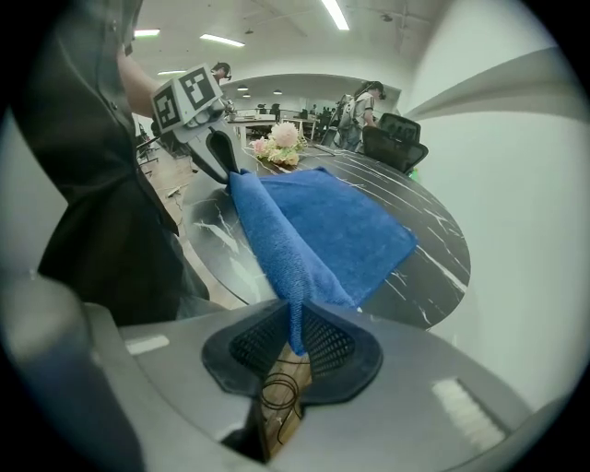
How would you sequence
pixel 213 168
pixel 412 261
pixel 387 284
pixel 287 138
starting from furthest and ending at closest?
1. pixel 287 138
2. pixel 213 168
3. pixel 412 261
4. pixel 387 284

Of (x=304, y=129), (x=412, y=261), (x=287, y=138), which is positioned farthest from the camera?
(x=304, y=129)

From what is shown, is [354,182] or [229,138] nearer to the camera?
[229,138]

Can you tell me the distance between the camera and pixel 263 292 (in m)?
0.125

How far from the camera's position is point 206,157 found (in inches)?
7.30

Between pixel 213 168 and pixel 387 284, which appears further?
pixel 213 168

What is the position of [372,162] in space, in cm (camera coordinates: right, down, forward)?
(34.0, -31.7, 55.2)

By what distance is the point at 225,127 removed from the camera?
0.204 metres

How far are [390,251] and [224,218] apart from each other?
24.8 cm

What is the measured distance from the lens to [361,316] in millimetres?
72

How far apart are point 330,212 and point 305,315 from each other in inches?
6.54

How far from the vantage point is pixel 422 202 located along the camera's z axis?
0.332 m

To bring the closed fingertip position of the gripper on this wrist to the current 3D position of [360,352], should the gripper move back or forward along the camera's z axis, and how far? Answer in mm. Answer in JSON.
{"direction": "back", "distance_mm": 60}

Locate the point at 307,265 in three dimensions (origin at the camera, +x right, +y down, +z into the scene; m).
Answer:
(0.009, 0.032, 0.132)

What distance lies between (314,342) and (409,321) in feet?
0.364

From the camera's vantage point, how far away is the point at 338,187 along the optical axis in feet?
0.966

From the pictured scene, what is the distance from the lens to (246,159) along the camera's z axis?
0.385 metres

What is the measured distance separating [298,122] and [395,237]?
5.164 meters

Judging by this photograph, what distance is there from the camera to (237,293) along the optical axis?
0.121 metres

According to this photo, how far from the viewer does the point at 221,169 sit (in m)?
0.213

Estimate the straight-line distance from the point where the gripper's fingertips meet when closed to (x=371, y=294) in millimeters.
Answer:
91

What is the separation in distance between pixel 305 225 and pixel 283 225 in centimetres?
5.0

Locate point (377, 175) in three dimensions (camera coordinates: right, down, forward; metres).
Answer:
(0.272, -0.195, 0.422)

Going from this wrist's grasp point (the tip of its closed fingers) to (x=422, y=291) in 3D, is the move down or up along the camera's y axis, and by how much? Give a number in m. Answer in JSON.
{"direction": "down", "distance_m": 0.024}

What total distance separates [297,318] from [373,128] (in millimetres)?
1231

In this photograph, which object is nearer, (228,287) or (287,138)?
(228,287)

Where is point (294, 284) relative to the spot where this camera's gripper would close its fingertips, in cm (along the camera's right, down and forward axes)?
(0.3, -0.5, 1.6)
